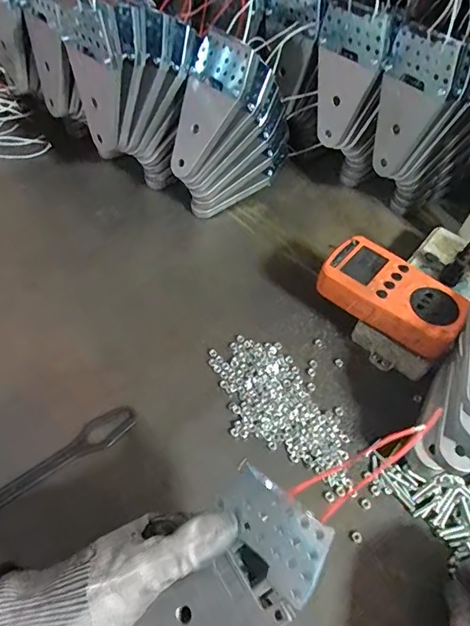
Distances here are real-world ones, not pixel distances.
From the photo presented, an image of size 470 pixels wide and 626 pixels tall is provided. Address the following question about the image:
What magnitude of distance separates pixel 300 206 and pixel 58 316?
30.6cm

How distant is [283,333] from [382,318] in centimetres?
9.6

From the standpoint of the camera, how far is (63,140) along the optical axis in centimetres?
57.7

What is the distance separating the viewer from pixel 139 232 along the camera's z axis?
1.743 feet

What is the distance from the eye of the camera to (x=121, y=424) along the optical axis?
392 mm

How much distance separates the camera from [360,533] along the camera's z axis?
356mm

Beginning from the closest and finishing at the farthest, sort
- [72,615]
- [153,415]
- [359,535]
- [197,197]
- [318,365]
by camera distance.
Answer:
[72,615], [359,535], [153,415], [318,365], [197,197]

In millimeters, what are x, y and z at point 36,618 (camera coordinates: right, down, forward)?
(-102, 157, 239)

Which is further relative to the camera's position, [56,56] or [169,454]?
[56,56]

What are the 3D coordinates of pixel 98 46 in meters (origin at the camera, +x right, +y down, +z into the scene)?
(-0.112, -0.220, 0.383)

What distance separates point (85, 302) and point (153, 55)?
9.37 inches

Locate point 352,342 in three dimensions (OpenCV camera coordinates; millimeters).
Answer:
(114, 29, 453)

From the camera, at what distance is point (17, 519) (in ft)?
1.149

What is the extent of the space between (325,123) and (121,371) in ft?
1.094

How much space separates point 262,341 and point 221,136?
20.6 cm

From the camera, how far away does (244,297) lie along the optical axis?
47.3 cm

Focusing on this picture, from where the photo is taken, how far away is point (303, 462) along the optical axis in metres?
0.382

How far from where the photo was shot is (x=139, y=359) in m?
0.435

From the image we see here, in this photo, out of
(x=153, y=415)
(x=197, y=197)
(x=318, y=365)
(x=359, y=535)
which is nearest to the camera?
(x=359, y=535)

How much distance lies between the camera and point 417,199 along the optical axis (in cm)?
55.3

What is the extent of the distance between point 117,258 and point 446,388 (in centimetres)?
34.8

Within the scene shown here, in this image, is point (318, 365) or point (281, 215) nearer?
point (318, 365)

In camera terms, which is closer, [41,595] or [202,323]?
[41,595]
